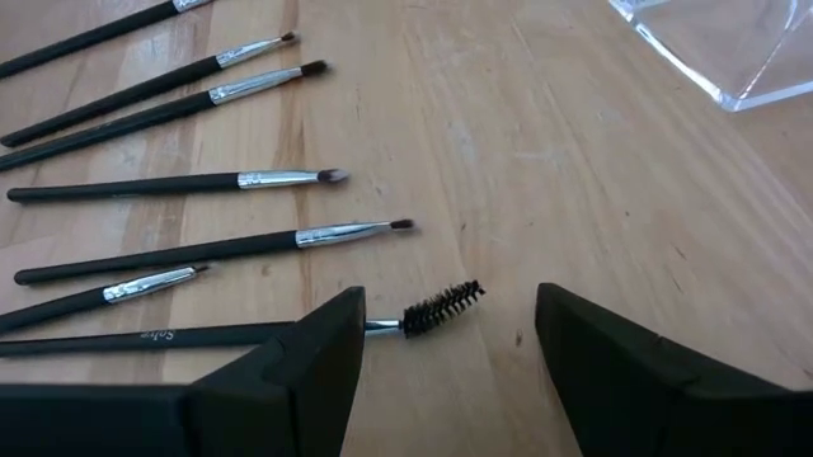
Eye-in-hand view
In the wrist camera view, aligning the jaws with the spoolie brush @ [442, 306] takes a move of 0.1cm left and 0.3cm down.
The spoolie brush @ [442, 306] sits 11.1cm from the camera.
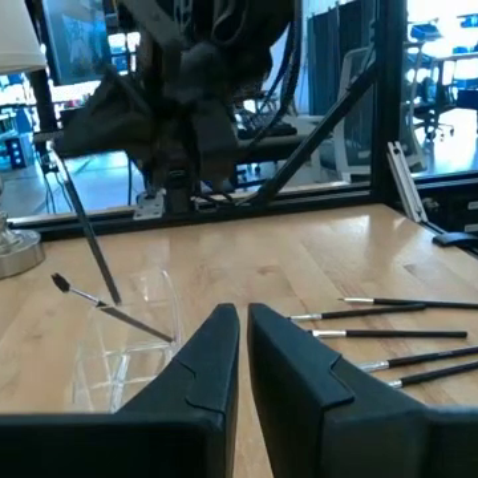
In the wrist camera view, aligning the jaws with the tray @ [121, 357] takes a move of 8.2cm left and 19.1cm down.
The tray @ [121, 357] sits 41.7cm from the camera.
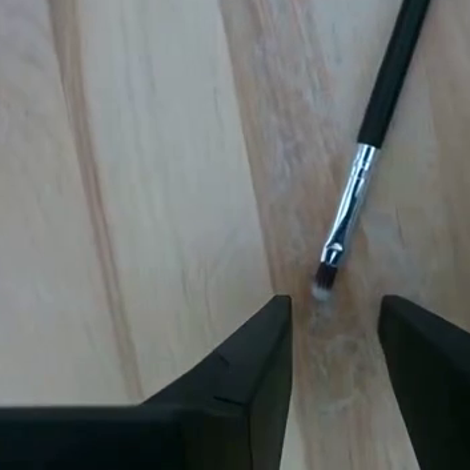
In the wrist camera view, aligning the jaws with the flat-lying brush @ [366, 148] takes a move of 0.7cm right and 4.0cm up.
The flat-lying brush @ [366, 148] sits 9.9cm from the camera.
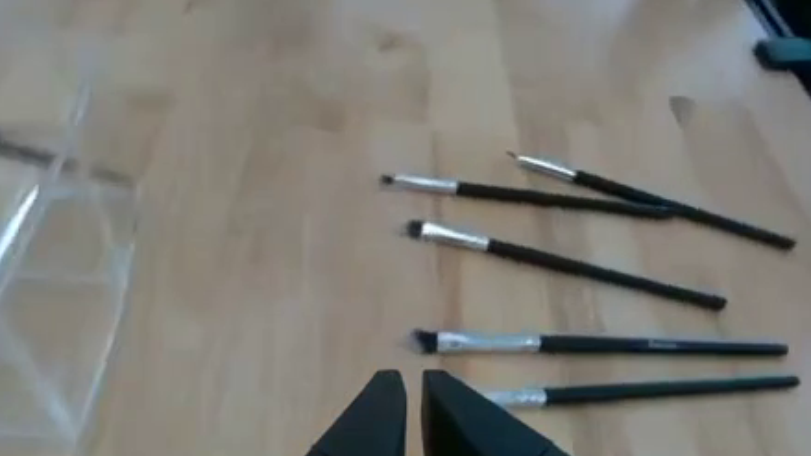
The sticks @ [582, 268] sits 27.1cm from the camera.
